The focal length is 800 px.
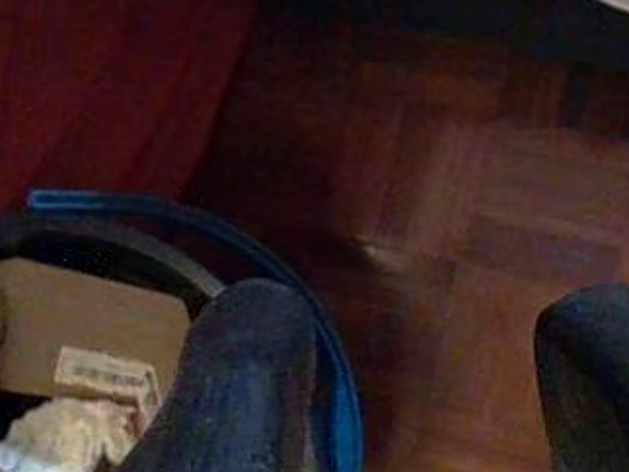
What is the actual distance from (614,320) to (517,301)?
59.7cm

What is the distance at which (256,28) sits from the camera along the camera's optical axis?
2.272 ft

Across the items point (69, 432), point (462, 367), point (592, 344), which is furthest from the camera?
point (462, 367)

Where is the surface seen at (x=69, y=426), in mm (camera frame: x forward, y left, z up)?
(548, 170, -132)

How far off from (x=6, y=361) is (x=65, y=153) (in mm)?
142

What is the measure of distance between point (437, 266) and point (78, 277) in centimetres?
32.0

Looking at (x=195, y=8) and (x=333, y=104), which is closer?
(x=195, y=8)

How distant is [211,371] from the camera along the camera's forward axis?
7.5cm

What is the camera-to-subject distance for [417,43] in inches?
26.67

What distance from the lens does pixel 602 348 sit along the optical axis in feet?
0.260

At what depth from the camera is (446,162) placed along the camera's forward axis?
2.211 feet

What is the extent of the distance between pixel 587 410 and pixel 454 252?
59.8 cm

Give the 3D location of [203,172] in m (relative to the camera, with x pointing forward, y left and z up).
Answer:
(0.703, 0.098, 0.055)

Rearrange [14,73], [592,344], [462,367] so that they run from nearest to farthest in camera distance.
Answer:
[592,344] → [14,73] → [462,367]

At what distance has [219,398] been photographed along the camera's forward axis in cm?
7.0

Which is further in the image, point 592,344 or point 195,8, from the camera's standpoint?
point 195,8

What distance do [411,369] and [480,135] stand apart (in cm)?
21.0

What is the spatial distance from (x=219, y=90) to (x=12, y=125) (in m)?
0.243

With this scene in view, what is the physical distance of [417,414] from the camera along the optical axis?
675mm

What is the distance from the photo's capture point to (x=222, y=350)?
79 millimetres

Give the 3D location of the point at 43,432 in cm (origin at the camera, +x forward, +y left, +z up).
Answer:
(54.8, 18.7, -13.6)

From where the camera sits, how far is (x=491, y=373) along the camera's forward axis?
66.6 centimetres

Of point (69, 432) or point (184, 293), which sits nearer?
point (184, 293)
